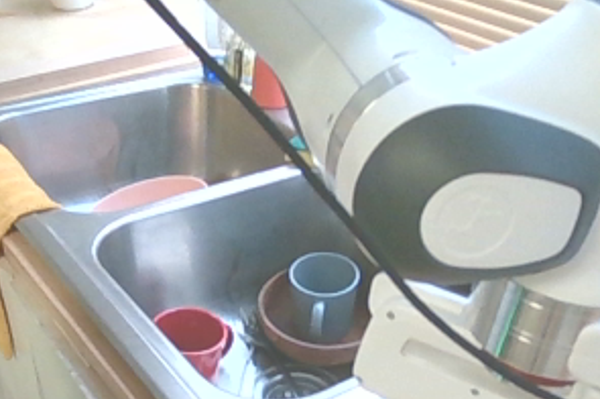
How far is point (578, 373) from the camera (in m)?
0.41
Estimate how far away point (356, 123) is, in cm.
35.1
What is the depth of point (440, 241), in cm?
34.1
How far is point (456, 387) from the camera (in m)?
0.47
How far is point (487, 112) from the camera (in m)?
0.32
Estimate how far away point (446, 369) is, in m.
0.47
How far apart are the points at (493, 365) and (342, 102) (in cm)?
16.9
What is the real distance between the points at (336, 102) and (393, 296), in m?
0.14
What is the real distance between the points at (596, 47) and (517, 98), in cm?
3.8
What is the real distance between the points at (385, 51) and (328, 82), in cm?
3.3
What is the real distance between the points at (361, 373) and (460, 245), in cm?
17.9
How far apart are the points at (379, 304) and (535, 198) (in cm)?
15.9
